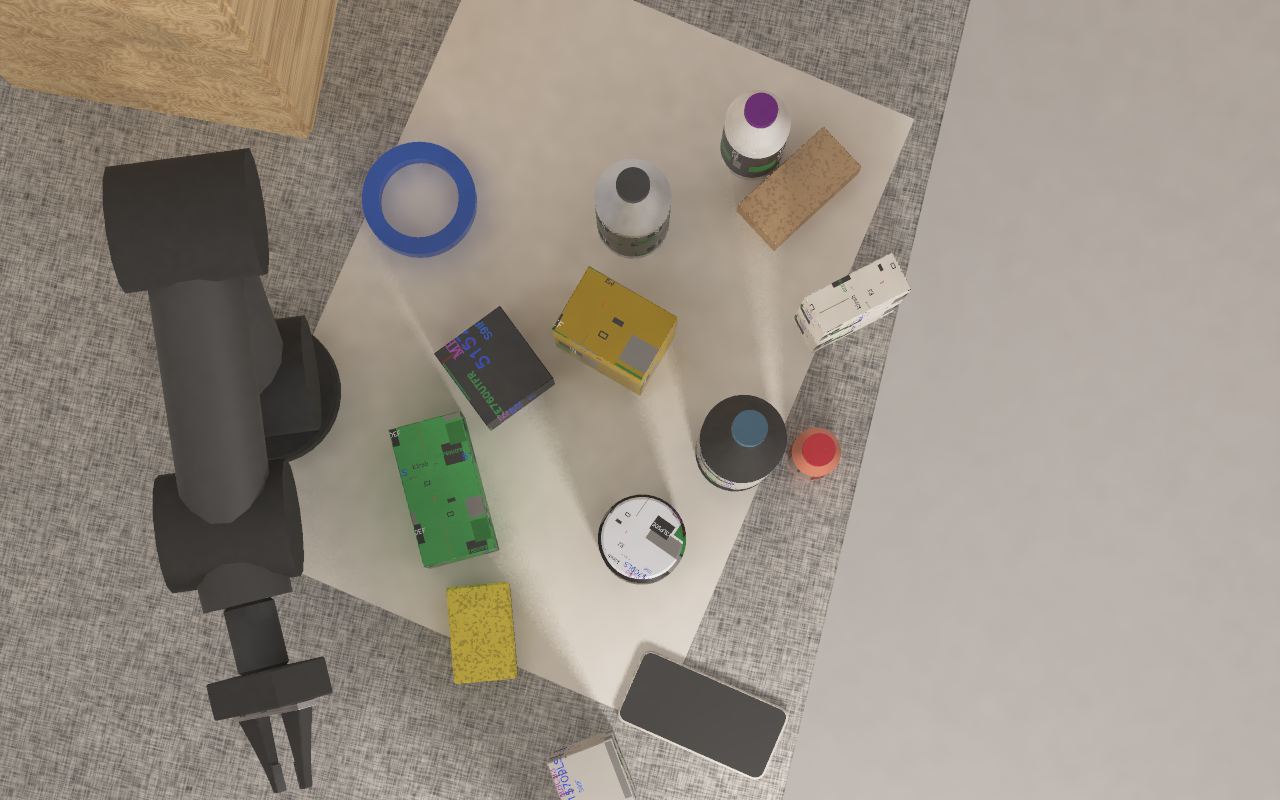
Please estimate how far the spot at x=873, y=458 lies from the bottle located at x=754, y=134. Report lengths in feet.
3.1 ft
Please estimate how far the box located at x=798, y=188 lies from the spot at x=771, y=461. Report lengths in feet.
1.0 ft
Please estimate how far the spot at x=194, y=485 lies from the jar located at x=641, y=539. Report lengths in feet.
1.3 ft
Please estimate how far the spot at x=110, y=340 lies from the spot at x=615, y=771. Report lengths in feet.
2.2 ft
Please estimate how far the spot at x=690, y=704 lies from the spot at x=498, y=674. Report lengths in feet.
0.6 ft
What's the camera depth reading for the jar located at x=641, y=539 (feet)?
7.2 ft
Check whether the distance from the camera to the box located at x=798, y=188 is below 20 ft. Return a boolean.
true
